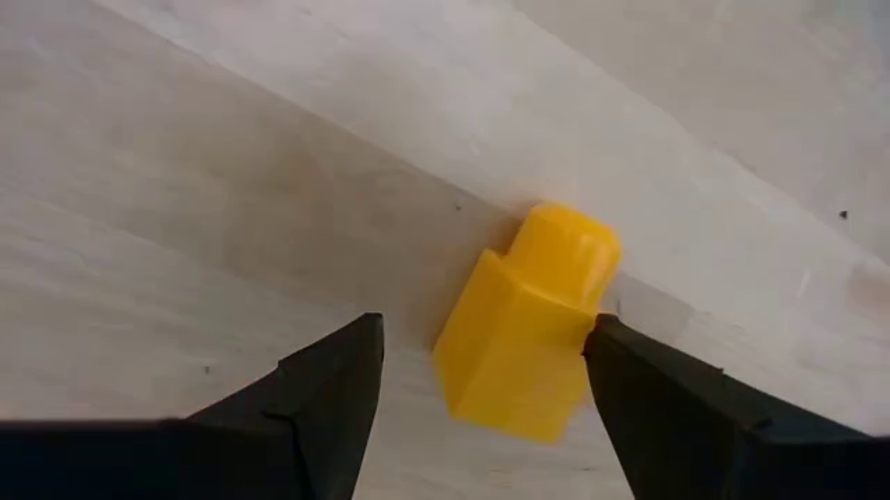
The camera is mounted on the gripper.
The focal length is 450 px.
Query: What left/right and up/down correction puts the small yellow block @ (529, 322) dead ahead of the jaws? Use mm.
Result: Right 10 millimetres and up 0 millimetres
